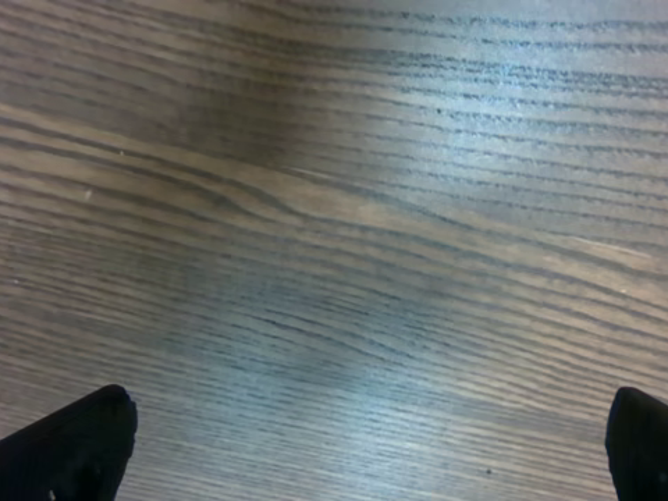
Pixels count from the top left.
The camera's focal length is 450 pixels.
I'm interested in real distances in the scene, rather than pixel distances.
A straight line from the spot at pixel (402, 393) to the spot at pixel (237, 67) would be 5 inches long.
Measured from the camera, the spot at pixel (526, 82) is 6 inches away.
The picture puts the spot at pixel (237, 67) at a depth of 6 inches.
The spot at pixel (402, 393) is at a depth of 7 inches.
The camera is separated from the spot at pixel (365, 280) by 6 inches.
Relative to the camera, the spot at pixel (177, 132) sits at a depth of 6 inches.
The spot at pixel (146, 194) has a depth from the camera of 6 inches.
